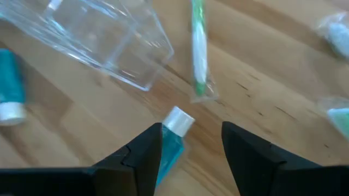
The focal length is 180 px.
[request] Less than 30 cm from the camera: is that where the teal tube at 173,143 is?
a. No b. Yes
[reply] b.
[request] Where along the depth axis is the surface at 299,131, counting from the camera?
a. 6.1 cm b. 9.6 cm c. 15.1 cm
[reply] c.
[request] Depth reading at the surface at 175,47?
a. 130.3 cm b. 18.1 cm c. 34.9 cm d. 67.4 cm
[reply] b.
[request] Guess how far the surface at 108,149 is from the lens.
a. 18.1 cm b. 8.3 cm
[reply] a.
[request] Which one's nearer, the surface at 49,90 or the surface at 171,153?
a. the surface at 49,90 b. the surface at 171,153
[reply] b.
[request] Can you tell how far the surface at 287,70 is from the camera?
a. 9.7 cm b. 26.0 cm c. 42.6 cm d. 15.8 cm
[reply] d.
